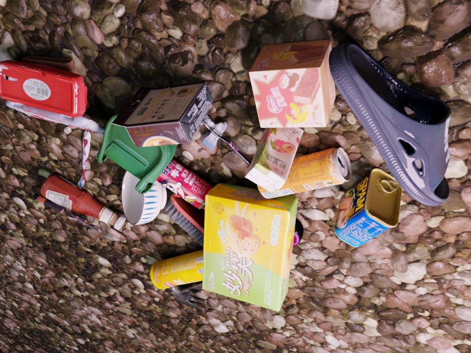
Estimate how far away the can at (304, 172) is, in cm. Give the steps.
Opposite edges: (258, 185), (351, 166)
Physical span ≈ 15.6 cm
Span in pixels = √((351 − 258)² + (185 − 166)²) = 95 px
Focal length ≈ 450 px
Distance = focal length × physical span / span in pixels = 450 × 15.6 / 95 = 73.9 cm
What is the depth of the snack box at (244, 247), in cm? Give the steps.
Opposite edges: (250, 188), (250, 303)
Physical span ≈ 21.6 cm
Span in pixels = 303 − 188 = 115 px
Distance = focal length × physical span / span in pixels = 450 × 21.6 / 115 = 84.5 cm
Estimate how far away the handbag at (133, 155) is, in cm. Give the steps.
Opposite edges: (106, 125), (171, 159)
Physical span ≈ 13.3 cm
Span in pixels = √((171 − 106)² + (159 − 125)²) = 73 px
Distance = focal length × physical span / span in pixels = 450 × 13.3 / 73 = 82.0 cm
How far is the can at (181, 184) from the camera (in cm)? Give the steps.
Opposite edges: (160, 174), (204, 204)
Physical span ≈ 10.4 cm
Span in pixels = √((204 − 160)² + (204 − 174)²) = 53 px
Distance = focal length × physical span / span in pixels = 450 × 10.4 / 53 = 88.3 cm
